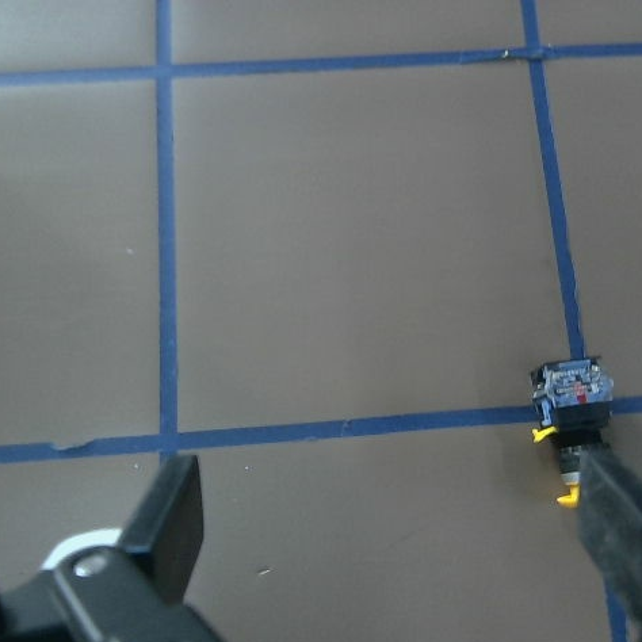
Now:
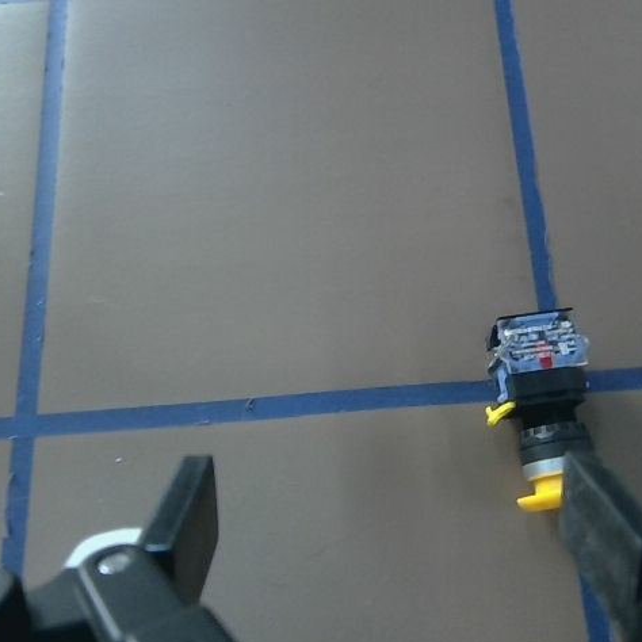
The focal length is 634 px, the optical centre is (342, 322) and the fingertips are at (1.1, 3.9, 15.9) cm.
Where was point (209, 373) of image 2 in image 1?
[313, 399]
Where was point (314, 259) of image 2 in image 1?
[391, 308]
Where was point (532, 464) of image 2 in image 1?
[569, 473]
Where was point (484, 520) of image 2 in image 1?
[531, 513]
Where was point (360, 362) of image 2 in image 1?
[432, 391]
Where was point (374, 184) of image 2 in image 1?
[438, 246]
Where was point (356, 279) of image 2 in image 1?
[426, 325]
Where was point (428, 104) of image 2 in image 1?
[481, 178]
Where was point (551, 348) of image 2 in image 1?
[585, 388]
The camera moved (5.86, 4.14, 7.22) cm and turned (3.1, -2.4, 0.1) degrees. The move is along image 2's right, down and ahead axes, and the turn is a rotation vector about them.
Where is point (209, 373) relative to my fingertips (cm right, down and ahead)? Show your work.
In image 1: (313, 399)
Lens distortion: small
Without the rotation = (313, 399) rotated by (-3.1, 2.4, -0.1) degrees = (340, 434)
Disparity in x = 340 - 209 = 131 px
Pixels from centre = 340 - 342 = -2 px
Depth = (focal length * move right - pixels from centre * move ahead) / disparity = (634 * 5.86 - (-2) * 7.22) / 131 = (3715.24 - (-14.44)) / 131 = 3729.68 / 131 = 28.5 cm
Right of the camera = (x - centre x) * depth / focal length = (209 - 342) * 28.5 / 634 = -6.0 cm
Down from the camera = (y - centre y) * depth / focal length = (373 - 322) * 28.5 / 634 = 2.3 cm
From the fingertips = (right, down, depth) - fingertips = (-6.0, 2.3, 28.5) - (1.1, 3.9, 15.9) = (-7.1, -1.6, 12.6) cm
Between the fingers? no
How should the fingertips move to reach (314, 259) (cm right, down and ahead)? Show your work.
In image 1: (391, 308)
Lens distortion: small
Without the rotation = (391, 308) rotated by (-3.1, 2.4, -0.1) degrees = (418, 342)
Disparity in x = 418 - 314 = 104 px
Pixels from centre = 418 - 342 = 76 px
Depth = (focal length * move right - pixels from centre * move ahead) / disparity = (634 * 5.86 - 76 * 7.22) / 104 = (3715.24 - 548.72) / 104 = 3166.52 / 104 = 30.4 cm
Right of the camera = (x - centre x) * depth / focal length = (314 - 342) * 30.4 / 634 = -1.3 cm
Down from the camera = (y - centre y) * depth / focal length = (259 - 322) * 30.4 / 634 = -3.0 cm
From the fingertips = (right, down, depth) - fingertips = (-1.3, -3.0, 30.4) - (1.1, 3.9, 15.9) = (-2.4, -6.9, 14.5) cm
Between the fingers? no
